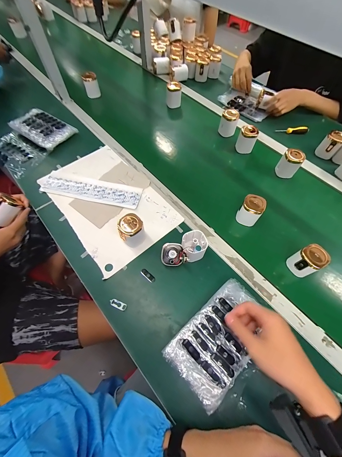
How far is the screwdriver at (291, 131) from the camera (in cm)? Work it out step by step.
Opposite edges: (275, 132), (308, 129)
True span parallel to the image plane ≈ 12.6 cm
Span in the image = √((308 − 275)² + (132 − 129)²) = 33 px
Focal length ≈ 200 px
Depth = focal length × true span ÷ span in the image = 200 × 12.6 ÷ 33 = 76.4 cm
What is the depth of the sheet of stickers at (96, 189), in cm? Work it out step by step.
Opposite edges: (39, 179), (140, 199)
True span parallel to the image plane ≈ 31.2 cm
Span in the image = √((140 − 39)² + (199 − 179)²) = 103 px
Depth = focal length × true span ÷ span in the image = 200 × 31.2 ÷ 103 = 60.6 cm
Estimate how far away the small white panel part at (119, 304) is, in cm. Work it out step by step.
Opposite edges: (109, 300), (126, 308)
True span parallel to the image plane ≈ 4.1 cm
Span in the image = √((126 − 109)² + (308 − 300)²) = 19 px
Depth = focal length × true span ÷ span in the image = 200 × 4.1 ÷ 19 = 43.2 cm
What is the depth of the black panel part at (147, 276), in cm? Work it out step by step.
Opposite edges: (141, 269), (154, 281)
True span parallel to the image plane ≈ 4.3 cm
Span in the image = √((154 − 141)² + (281 − 269)²) = 18 px
Depth = focal length × true span ÷ span in the image = 200 × 4.3 ÷ 18 = 47.8 cm
